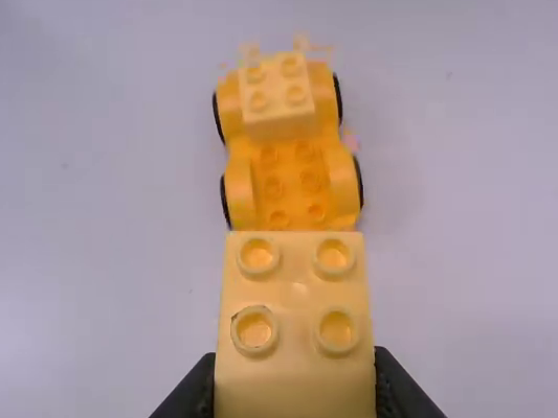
Q1. Give me the direct distance from the surface at (x=115, y=307) to the surface at (x=162, y=415). Answer in cm. Leave out the unit.
A1. 13.6

Q2. Quick one: depth of the surface at (x=115, y=307)? Answer in cm. Leave out the unit.
A2. 18.8

Q3. I need to know which is nearer the camera, the surface at (x=162, y=415) or the surface at (x=449, y=346).
A3. surface at (x=162, y=415)

Q4. Quick one: the surface at (x=335, y=102) or the surface at (x=276, y=375), which is farther out from the camera?
A4. surface at (x=335, y=102)

